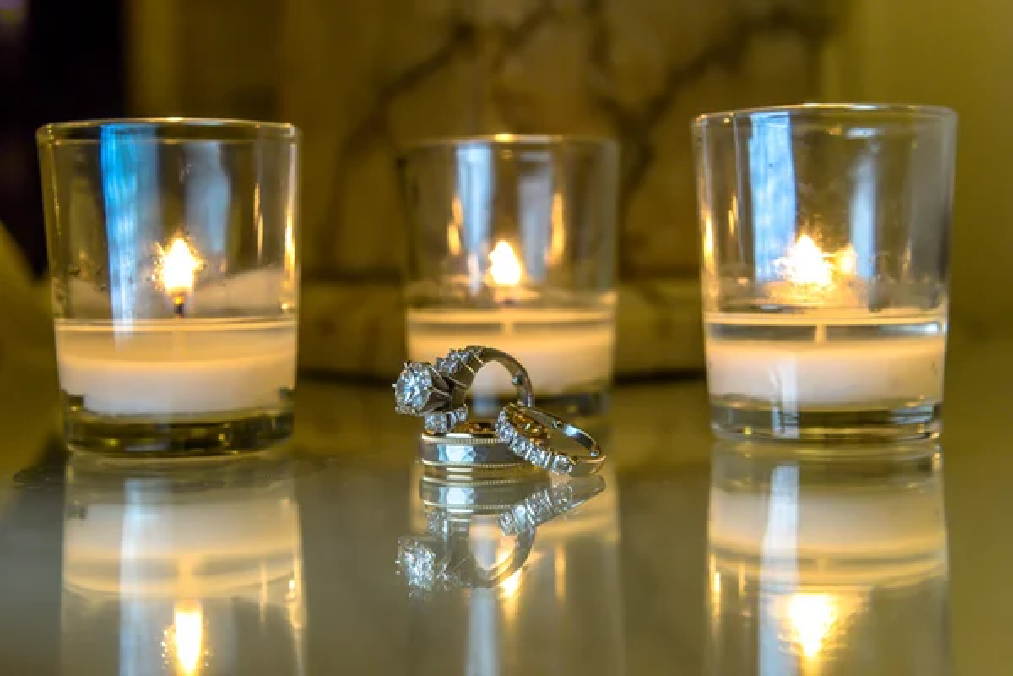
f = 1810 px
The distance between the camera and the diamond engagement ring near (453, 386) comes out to 345 mm.
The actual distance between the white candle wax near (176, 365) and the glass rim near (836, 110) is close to 137 mm.
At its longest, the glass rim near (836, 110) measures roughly 51 mm.
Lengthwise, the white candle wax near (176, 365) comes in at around 46 mm.
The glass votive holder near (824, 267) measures 48 mm across.
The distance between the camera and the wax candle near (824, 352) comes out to 350 mm.
